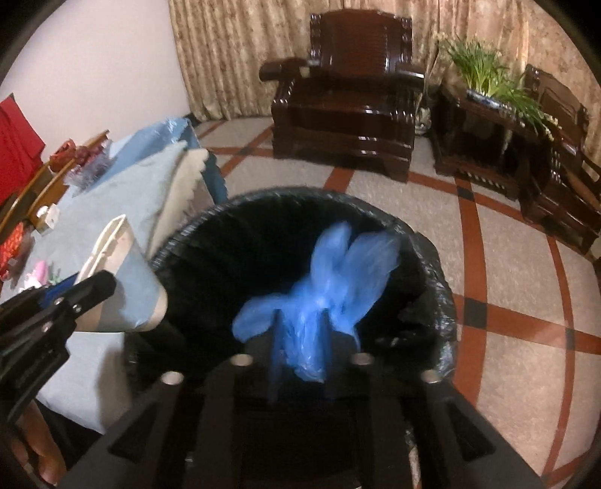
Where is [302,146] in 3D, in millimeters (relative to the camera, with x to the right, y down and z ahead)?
(7, -615, 1199)

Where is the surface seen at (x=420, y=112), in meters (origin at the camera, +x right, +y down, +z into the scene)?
(0.875, -1.057, 1.287)

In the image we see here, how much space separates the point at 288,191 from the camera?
0.938 feet

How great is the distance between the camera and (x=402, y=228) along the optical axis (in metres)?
0.23

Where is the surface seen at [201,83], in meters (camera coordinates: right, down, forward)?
(-1.051, -1.822, 1.763)

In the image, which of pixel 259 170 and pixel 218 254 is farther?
pixel 259 170

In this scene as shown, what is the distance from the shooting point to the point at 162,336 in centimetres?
21.7

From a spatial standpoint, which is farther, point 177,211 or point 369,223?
point 177,211

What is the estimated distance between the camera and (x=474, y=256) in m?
0.79

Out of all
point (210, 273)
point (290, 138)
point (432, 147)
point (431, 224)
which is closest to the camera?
point (210, 273)

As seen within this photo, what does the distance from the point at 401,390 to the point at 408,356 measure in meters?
0.15

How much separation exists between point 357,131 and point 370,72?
2.067 ft

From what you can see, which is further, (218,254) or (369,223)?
(218,254)

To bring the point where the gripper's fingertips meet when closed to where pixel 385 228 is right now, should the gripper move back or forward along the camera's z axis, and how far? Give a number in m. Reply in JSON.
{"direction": "forward", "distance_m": 0.111}

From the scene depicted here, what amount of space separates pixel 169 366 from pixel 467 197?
1.41 metres

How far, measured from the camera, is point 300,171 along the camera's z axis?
123.2cm

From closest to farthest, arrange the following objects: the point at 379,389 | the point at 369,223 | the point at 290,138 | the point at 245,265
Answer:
1. the point at 379,389
2. the point at 369,223
3. the point at 245,265
4. the point at 290,138

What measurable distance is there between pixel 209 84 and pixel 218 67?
24.6 cm

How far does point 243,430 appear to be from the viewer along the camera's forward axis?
0.05 meters

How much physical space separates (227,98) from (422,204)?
208.7 centimetres

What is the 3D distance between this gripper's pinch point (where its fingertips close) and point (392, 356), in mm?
147

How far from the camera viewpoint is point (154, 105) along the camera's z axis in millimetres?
1605

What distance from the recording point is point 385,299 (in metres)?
0.24

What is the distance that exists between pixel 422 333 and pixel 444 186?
1.21 meters

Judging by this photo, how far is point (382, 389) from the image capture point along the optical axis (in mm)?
63

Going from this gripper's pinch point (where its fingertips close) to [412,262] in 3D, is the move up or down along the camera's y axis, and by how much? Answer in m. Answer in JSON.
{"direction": "up", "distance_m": 0.030}

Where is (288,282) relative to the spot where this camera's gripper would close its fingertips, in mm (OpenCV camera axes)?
(-21, 4, 230)
